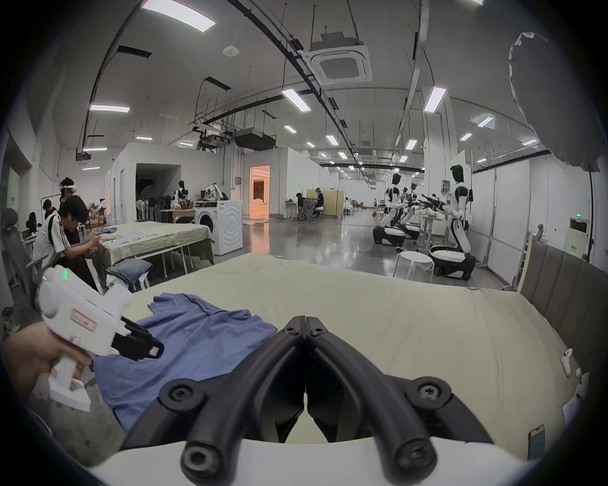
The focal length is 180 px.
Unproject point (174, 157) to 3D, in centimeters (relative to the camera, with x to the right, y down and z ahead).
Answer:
(-490.5, -323.3, 514.9)

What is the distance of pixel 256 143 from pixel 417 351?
770.1 centimetres

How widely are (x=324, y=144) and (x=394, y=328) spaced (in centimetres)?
895.0

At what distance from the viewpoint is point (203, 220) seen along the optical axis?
2539mm

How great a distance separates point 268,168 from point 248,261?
24.070 feet

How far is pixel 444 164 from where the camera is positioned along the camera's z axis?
426.3 cm

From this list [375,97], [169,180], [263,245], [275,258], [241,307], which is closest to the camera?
[241,307]

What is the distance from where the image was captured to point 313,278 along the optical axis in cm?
92.3

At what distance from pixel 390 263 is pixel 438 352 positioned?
2.484 m

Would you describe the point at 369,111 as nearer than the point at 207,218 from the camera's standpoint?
No

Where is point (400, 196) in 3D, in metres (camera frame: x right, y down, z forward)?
(2.154, -1.060, 3.585)

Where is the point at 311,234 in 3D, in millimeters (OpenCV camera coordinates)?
(196, -218, 4689)

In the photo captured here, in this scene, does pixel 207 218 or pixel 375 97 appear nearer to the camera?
pixel 207 218

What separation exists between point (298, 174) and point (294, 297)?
7.857 metres

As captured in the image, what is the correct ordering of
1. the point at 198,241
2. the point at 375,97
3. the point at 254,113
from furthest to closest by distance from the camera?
the point at 254,113 → the point at 375,97 → the point at 198,241

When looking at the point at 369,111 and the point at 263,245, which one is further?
the point at 369,111

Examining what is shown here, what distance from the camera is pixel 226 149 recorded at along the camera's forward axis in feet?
22.525

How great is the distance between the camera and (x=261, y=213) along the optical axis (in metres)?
8.062

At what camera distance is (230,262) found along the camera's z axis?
1102 millimetres

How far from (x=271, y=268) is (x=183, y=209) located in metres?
2.468

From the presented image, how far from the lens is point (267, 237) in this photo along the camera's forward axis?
13.876 ft

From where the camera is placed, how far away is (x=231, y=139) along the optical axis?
614.0 cm

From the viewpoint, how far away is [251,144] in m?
6.372
